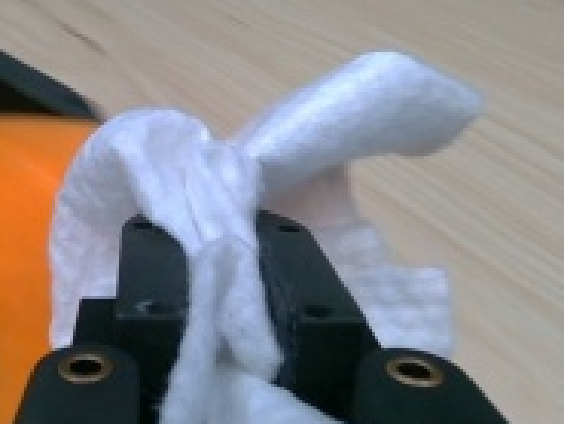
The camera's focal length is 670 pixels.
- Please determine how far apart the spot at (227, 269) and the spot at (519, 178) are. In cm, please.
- It's about 24.3 centimeters.
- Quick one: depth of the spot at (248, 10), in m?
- I'd say 0.405 meters.
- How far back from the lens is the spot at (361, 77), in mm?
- The camera is 115 millimeters from the spot at (361, 77).
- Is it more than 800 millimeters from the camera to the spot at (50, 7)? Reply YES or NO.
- NO.
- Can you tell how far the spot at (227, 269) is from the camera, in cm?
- Depth: 8.8 centimeters.
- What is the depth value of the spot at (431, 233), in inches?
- Roughly 10.9 inches from the viewpoint.
